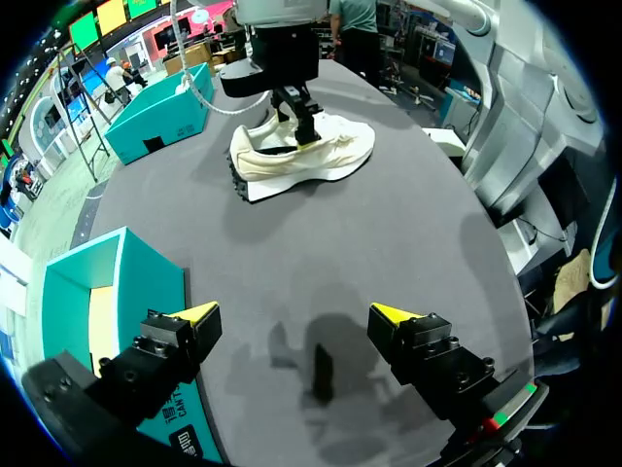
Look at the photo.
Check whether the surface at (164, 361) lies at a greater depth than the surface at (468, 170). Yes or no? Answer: no
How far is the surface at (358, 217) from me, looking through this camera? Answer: approx. 32.7 centimeters
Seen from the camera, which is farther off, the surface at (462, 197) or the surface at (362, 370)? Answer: the surface at (462, 197)
